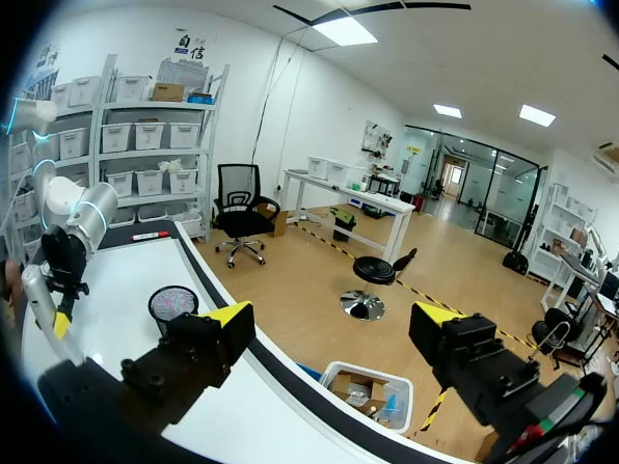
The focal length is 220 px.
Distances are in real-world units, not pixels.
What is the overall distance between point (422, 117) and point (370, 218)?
142.54 inches

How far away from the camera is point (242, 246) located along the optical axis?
2.26m

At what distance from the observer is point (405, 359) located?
117.2 centimetres

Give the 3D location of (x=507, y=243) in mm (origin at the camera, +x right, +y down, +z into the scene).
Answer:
(5155, 348, 3984)

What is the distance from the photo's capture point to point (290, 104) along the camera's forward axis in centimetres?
281.3

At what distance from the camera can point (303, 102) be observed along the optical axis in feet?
9.66

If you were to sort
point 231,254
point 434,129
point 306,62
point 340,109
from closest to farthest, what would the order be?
point 231,254, point 306,62, point 340,109, point 434,129

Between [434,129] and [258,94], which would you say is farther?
[434,129]

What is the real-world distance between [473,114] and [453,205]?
261.6cm

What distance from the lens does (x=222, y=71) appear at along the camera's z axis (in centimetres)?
194.8

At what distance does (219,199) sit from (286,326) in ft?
3.97

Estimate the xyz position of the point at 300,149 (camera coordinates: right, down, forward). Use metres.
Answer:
(-0.153, -1.289, 3.282)

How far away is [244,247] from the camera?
227.9cm

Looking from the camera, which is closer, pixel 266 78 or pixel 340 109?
pixel 266 78

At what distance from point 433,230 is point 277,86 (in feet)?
12.84

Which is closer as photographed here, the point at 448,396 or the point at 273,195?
the point at 448,396

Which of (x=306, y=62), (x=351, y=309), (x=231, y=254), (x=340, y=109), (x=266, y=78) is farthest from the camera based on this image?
(x=340, y=109)

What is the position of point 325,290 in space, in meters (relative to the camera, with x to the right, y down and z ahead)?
(0.135, 0.504, 1.849)

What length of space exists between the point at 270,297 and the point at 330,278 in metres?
0.63

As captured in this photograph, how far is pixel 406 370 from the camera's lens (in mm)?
1090

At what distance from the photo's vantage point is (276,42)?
7.119 ft

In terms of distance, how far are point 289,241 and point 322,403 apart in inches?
93.47

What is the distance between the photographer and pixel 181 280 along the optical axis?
0.46 metres
